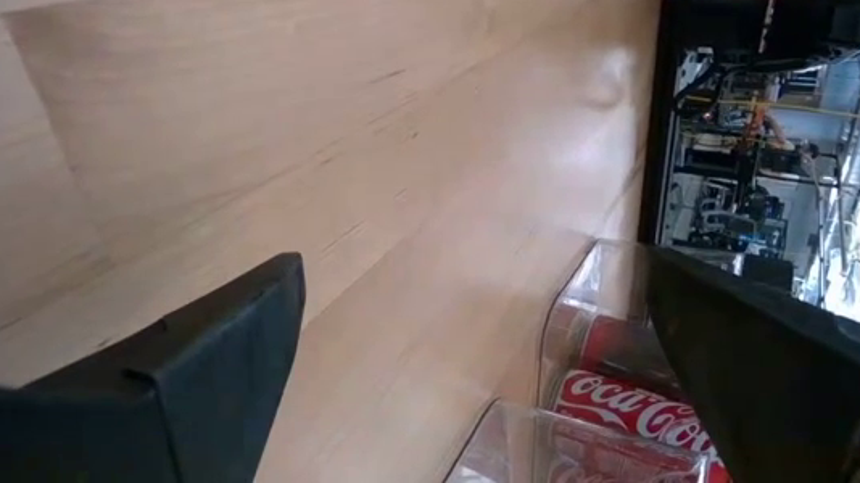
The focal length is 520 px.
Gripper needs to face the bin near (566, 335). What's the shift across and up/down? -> Jog 4.0 inches to the right and 7.0 inches down.
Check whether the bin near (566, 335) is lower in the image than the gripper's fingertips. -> Yes.
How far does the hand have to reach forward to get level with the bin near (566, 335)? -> 9.0 inches along the approach axis.
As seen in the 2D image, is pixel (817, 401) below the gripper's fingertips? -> Yes.
